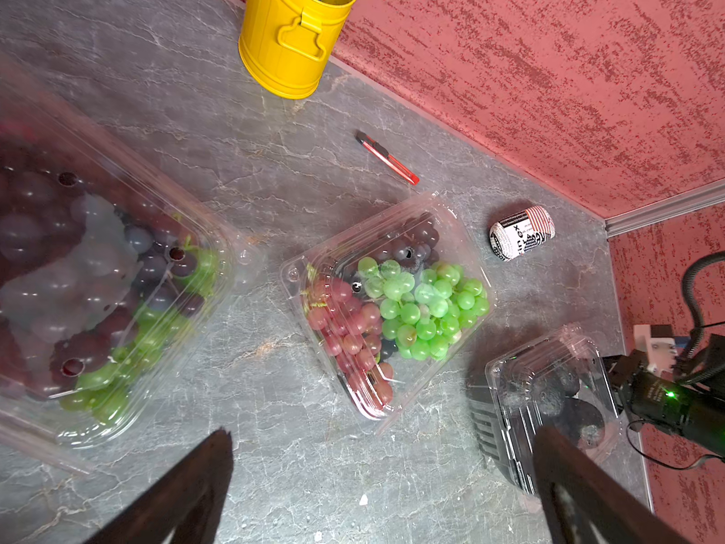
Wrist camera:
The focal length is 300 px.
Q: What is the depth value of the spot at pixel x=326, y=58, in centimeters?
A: 32.5 cm
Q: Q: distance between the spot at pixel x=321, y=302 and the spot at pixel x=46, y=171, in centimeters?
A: 18.2 cm
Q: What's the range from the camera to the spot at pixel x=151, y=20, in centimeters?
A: 30.7 cm
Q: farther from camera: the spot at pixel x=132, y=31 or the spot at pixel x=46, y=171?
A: The spot at pixel x=132, y=31
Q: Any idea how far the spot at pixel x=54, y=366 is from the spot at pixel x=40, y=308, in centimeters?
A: 2.9 cm
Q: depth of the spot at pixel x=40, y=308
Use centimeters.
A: 17.1 cm
